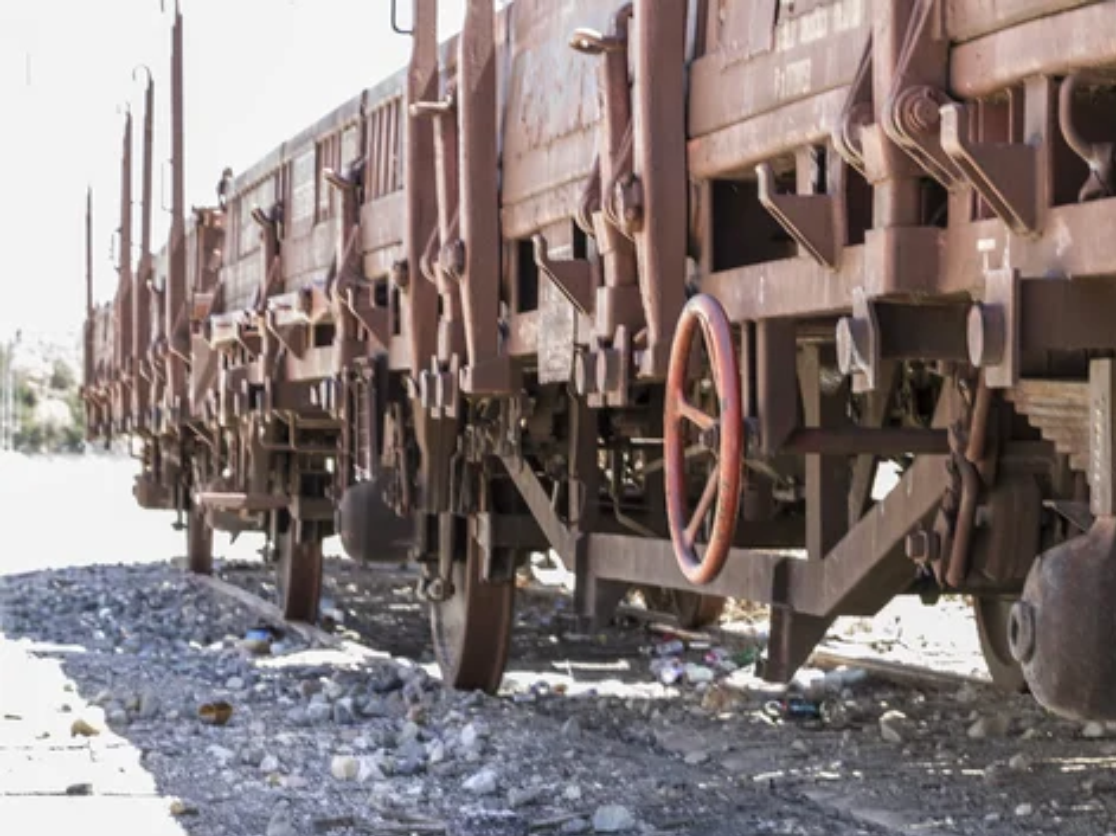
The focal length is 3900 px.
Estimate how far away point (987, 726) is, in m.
15.088
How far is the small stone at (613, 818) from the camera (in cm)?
1139.7
